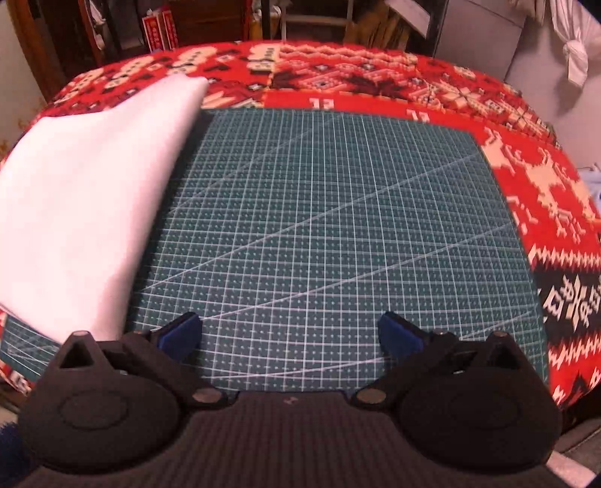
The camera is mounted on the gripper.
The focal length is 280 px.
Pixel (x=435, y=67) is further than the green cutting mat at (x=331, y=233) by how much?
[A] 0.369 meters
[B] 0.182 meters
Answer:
B
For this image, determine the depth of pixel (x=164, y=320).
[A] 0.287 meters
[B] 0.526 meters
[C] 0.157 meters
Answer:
C
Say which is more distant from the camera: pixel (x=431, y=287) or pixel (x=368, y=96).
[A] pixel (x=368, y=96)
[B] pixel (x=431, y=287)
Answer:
A
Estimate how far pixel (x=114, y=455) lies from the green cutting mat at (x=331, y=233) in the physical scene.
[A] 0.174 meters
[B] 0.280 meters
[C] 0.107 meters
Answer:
A
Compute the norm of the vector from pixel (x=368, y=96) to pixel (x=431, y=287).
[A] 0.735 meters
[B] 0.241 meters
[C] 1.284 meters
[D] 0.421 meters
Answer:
B
